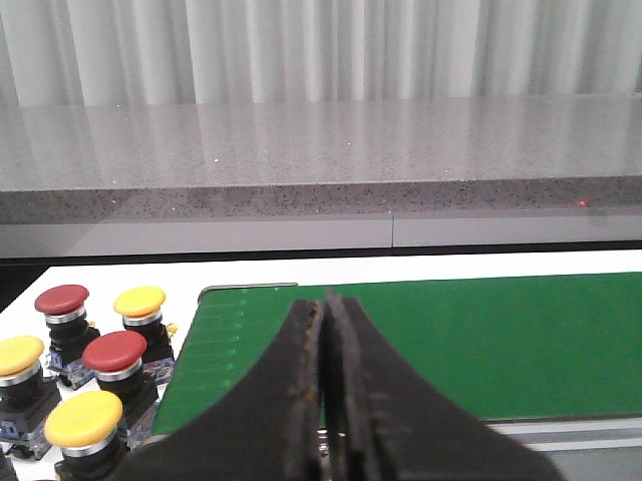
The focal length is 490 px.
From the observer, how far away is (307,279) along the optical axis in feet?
1.80

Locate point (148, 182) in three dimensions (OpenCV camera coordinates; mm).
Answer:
(-201, -41, 575)

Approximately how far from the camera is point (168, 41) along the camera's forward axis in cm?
98.9

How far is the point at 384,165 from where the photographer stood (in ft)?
2.01

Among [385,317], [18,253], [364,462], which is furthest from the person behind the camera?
[18,253]

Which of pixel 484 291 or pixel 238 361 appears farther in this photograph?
pixel 484 291

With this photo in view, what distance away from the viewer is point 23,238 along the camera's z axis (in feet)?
1.97

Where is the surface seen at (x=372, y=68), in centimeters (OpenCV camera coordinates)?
(10.3, -30.4, 100.0)

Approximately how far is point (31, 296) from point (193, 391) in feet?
1.13

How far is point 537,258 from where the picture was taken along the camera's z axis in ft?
1.91

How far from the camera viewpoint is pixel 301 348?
0.09 metres

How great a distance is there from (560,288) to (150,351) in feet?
1.06

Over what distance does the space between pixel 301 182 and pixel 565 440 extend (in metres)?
0.37

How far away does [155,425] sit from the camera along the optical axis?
267mm

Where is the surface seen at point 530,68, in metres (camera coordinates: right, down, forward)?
(0.422, -0.304, 1.006)

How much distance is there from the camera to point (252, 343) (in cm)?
33.2

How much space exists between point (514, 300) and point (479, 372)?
3.65 inches

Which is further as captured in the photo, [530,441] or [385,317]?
[385,317]

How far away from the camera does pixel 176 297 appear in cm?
52.2

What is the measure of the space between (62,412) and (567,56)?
3.445ft

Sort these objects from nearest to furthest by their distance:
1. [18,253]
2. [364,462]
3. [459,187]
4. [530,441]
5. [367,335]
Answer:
[364,462] → [367,335] → [530,441] → [459,187] → [18,253]

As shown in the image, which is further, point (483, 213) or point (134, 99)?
point (134, 99)

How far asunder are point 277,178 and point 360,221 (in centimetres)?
11.1
